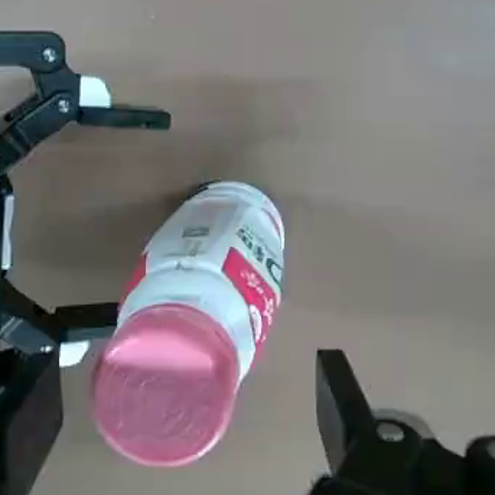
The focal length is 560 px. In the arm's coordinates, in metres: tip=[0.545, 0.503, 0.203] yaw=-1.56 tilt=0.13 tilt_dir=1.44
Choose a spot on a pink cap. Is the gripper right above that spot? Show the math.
Pink cap: at (162, 386)
Where the gripper would land: (192, 364)
Gap right in the picture: about -0.006 m
Gap up in the picture: about -0.002 m
Picture right, in the arm's axes = (cos(yaw), sin(yaw)) = (cos(-1.56), sin(-1.56)) = (0.011, -1.000)
Picture up, in the arm's axes = (-sin(yaw), cos(yaw)) = (1.000, 0.011)
Move = gap right * picture right + gap up * picture up = -0.006 * (0.011, -1.000) + (-0.002) * (1.000, 0.011) = (-0.002, 0.006) m
Goal = tip + move = (0.545, 0.503) + (-0.002, 0.006) = (0.543, 0.509) m
Length of the move = sqrt((-0.002)^2 + 0.006^2) = 0.006 m
Lined up (within 0.02 m)? 0.006 < 0.02, so yes
